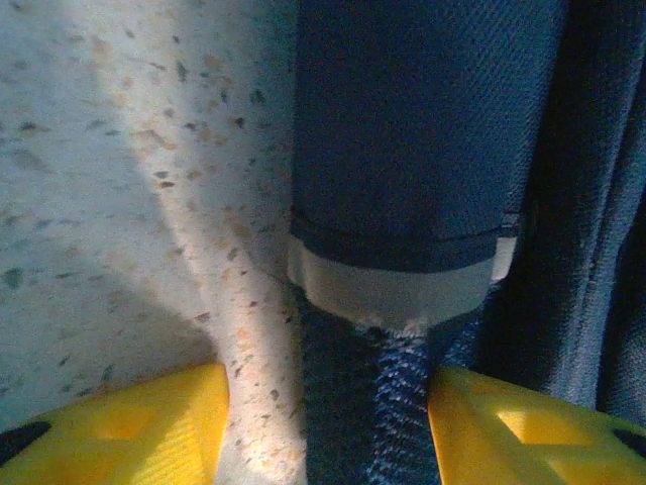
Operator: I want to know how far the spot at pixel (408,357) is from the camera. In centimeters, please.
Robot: 7.7 centimeters
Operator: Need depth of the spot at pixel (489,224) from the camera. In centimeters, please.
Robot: 7.3 centimeters
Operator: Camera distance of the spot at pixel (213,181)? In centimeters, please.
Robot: 8.1 centimeters
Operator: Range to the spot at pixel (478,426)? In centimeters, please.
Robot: 6.4 centimeters
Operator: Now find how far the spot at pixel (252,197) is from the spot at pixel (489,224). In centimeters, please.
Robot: 5.0 centimeters
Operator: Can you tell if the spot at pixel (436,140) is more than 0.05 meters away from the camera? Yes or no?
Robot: yes
